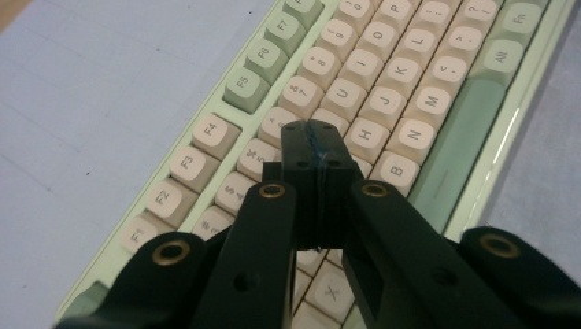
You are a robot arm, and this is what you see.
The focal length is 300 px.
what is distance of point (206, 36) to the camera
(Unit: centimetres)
Looking through the camera, point (206, 36) is about 21.4 cm away.
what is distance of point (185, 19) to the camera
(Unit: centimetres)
Looking through the camera, point (185, 19) is about 22.3 cm away.
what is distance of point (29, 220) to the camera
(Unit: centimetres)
Looking through the camera, point (29, 220) is about 18.8 cm away.
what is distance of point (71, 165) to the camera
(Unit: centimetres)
Looking through the camera, point (71, 165) is about 19.6 cm away.
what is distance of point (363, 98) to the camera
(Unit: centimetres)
Looking through the camera, point (363, 98) is about 14.5 cm away.
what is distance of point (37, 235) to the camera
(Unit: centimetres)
Looking through the camera, point (37, 235) is about 18.4 cm away.
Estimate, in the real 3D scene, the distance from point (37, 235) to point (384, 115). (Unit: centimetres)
The distance separating point (37, 235) and point (384, 115) is roughly 21.6 cm.
